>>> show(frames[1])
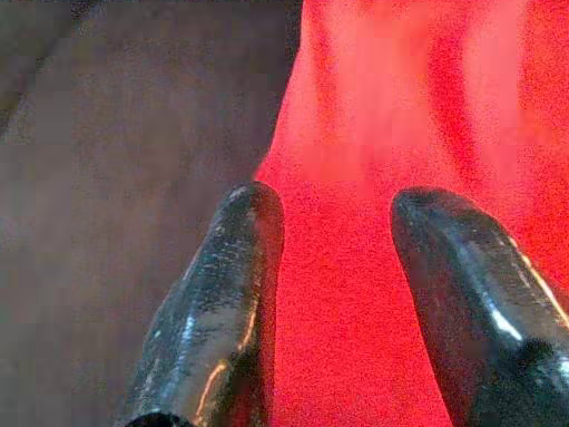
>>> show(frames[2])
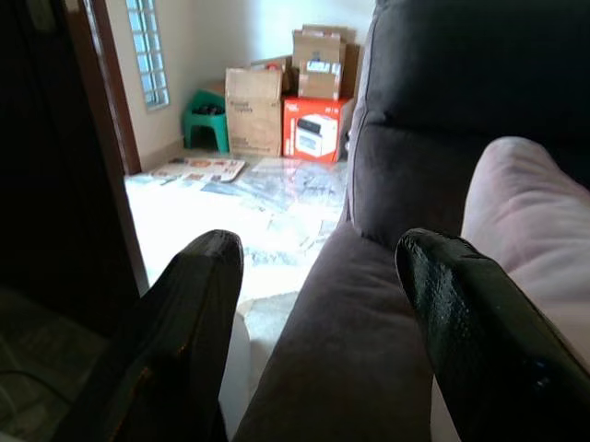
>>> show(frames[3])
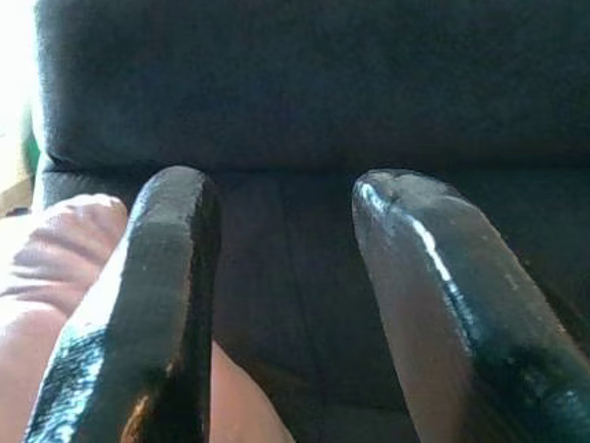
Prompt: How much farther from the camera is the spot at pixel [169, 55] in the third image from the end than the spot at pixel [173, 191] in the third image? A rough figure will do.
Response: 0.29 metres

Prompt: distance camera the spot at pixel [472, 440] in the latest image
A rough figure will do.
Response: 0.07 metres

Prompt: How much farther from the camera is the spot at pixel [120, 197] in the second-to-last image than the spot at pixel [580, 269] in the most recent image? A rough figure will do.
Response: 0.37 metres

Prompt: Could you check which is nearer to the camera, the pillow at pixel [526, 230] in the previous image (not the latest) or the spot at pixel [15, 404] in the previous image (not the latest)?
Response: The pillow at pixel [526, 230] in the previous image (not the latest)

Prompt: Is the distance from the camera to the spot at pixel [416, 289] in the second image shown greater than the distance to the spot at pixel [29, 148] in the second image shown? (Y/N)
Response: N

